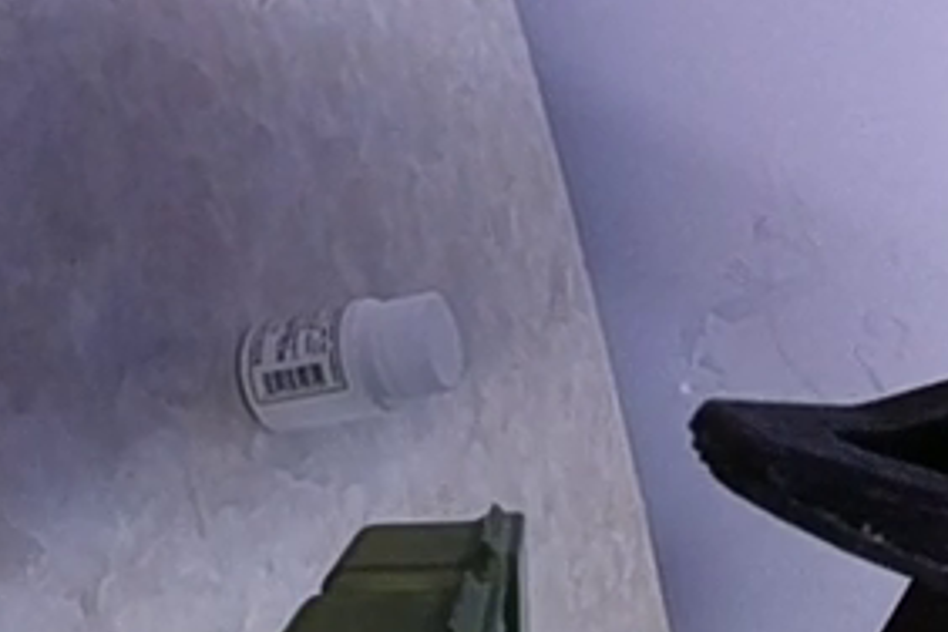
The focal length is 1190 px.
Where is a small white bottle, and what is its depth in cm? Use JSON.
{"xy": [368, 358], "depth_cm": 32.9}
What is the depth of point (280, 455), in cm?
35.9
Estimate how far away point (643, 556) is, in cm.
68.1
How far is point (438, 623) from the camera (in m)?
0.11
